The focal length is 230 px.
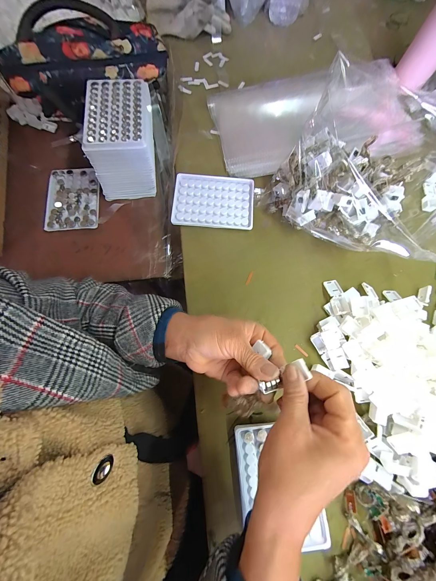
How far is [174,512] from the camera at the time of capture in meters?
0.407

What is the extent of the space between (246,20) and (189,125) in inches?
12.99

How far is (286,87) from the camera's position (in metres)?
0.417

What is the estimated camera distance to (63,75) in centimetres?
35.5

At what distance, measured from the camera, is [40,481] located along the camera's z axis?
160 mm

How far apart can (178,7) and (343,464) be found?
782 mm

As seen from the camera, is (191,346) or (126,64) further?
(126,64)

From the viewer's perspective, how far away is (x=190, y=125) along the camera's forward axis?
0.413m

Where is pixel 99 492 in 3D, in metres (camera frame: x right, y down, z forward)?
(-0.105, 0.180, 0.204)

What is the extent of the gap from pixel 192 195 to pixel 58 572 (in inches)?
17.11

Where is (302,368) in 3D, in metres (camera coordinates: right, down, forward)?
(0.078, 0.072, 0.212)

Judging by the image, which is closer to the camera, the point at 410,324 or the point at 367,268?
the point at 410,324

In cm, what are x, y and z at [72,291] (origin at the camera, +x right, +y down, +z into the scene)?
(-20.4, 0.1, 32.2)

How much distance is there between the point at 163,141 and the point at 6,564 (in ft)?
1.620

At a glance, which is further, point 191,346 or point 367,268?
point 367,268

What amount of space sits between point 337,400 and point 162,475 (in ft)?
1.052

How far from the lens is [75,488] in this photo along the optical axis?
0.187 meters

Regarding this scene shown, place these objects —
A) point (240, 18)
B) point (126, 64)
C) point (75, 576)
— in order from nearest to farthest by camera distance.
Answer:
1. point (75, 576)
2. point (126, 64)
3. point (240, 18)

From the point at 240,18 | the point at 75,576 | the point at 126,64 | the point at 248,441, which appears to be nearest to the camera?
the point at 75,576

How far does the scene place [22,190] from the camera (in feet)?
1.417

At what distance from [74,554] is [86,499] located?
0.045m

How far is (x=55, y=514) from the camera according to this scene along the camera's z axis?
0.176m

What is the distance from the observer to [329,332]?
31.1cm
